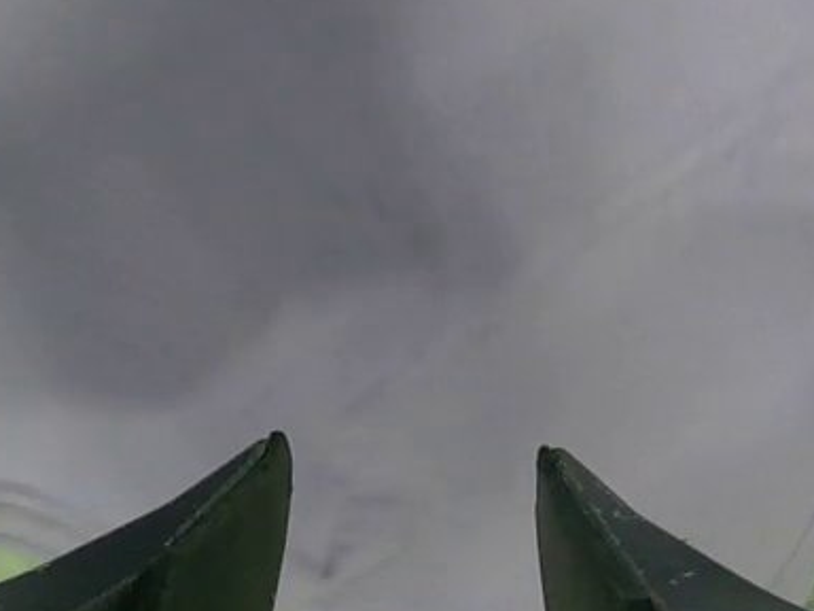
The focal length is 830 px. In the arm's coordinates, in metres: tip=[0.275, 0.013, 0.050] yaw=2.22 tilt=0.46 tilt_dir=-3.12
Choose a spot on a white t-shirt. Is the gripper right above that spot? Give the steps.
White t-shirt: at (435, 162)
Spot straight below the gripper: (363, 344)
Gap right in the picture ≈ 0.017 m
Gap up in the picture ≈ 0.040 m
Picture right, in the arm's axes = (cos(yaw), sin(yaw)) = (cos(2.22), sin(2.22)) = (-0.605, 0.797)
Picture up, in the arm's axes = (-sin(yaw), cos(yaw)) = (-0.797, -0.605)
Move = gap right * picture right + gap up * picture up = 0.017 * (-0.605, 0.797) + 0.040 * (-0.797, -0.605) = (-0.042, -0.011) m
Goal = tip + move = (0.275, 0.013) + (-0.042, -0.011) = (0.233, 0.002) m
Length of the move = sqrt((-0.042)^2 + (-0.011)^2) = 0.043 m
Lined up (within 0.02 m)? 0.043 >= 0.02, so no
